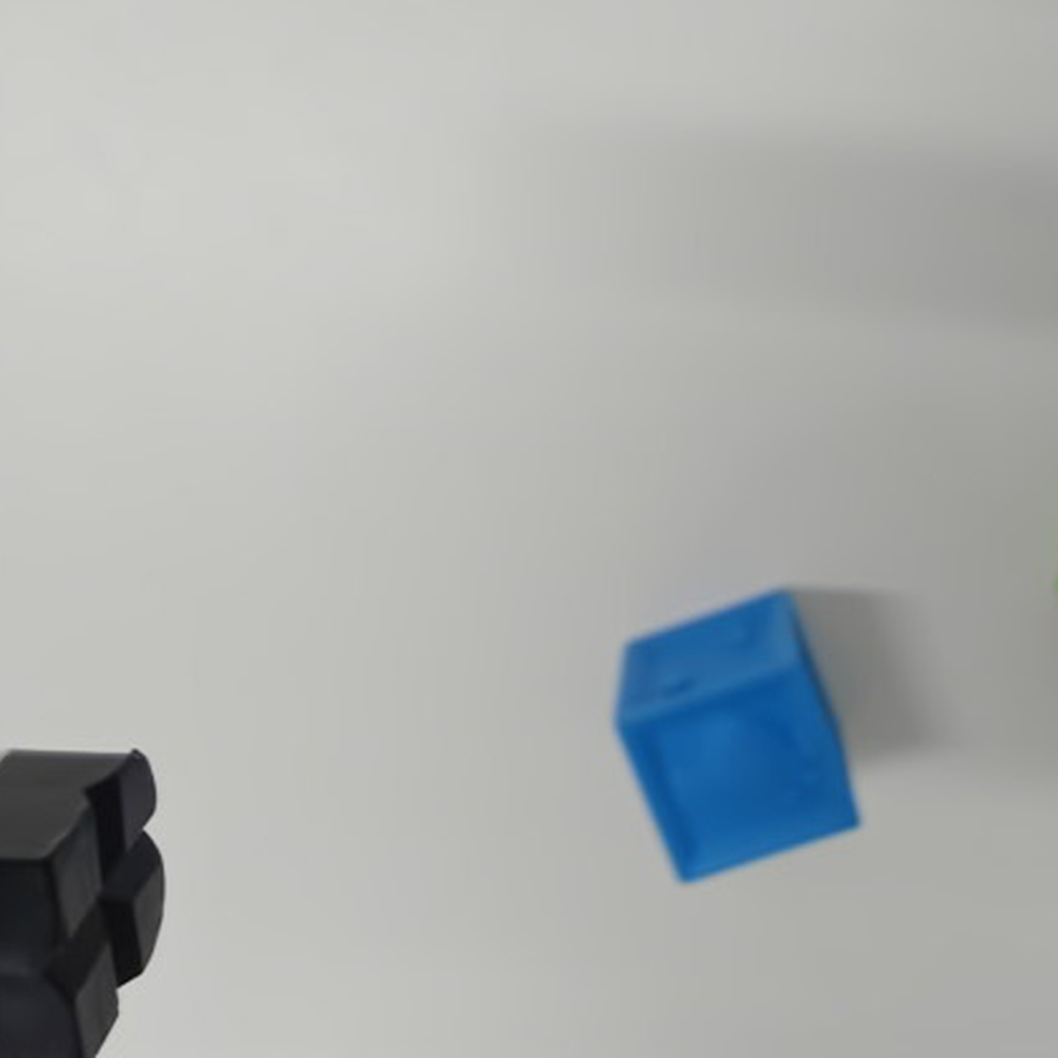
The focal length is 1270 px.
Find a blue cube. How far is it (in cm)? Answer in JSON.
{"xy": [724, 719], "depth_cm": 34.6}
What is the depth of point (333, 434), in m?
0.380
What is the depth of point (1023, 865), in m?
0.414
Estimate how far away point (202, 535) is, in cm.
38.8
